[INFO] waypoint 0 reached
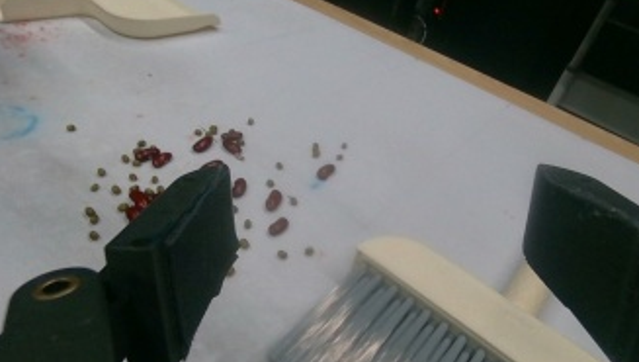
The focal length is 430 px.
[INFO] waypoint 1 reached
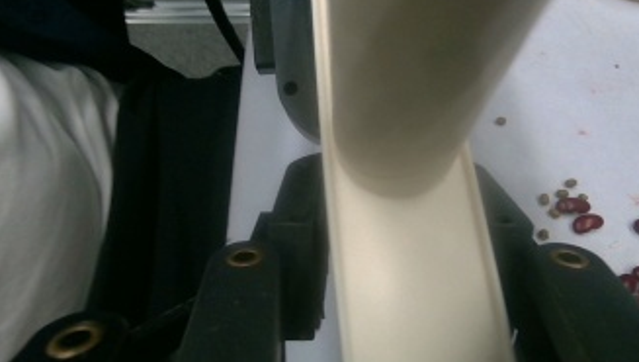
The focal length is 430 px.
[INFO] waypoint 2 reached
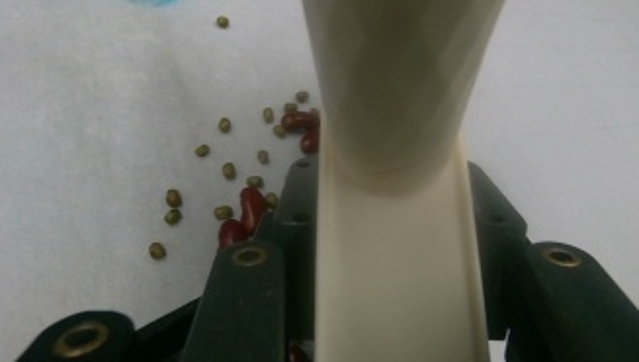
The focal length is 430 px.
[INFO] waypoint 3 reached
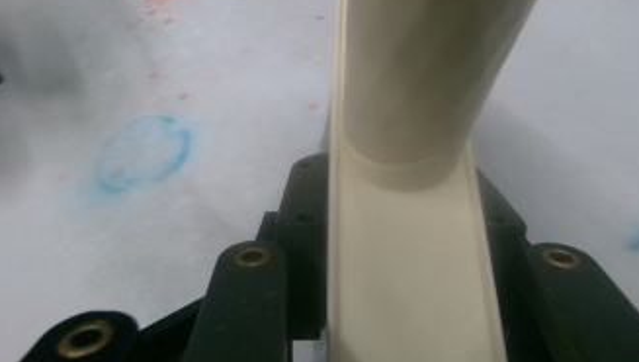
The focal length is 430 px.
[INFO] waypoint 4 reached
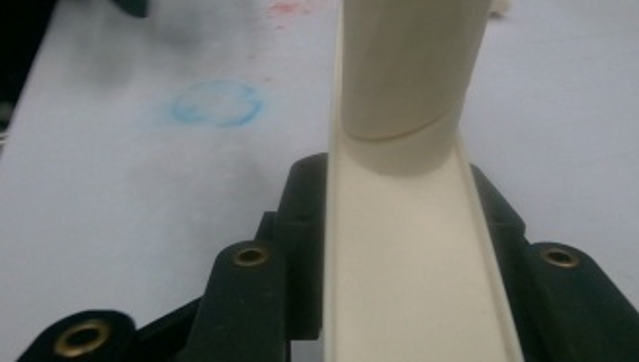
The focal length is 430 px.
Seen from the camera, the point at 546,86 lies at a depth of 10.3 in.
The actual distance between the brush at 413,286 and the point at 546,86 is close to 9.6 in.
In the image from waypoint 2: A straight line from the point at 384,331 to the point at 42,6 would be 6.7 in long.
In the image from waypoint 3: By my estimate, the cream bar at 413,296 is 2.8 in from the camera.
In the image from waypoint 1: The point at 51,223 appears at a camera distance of 8.0 in.
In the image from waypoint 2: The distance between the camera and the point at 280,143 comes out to 6.4 in.
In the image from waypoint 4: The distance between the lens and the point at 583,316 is 2.2 in.
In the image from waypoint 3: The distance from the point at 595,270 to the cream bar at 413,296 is 1.2 in.
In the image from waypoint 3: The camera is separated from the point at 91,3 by 11.6 in.
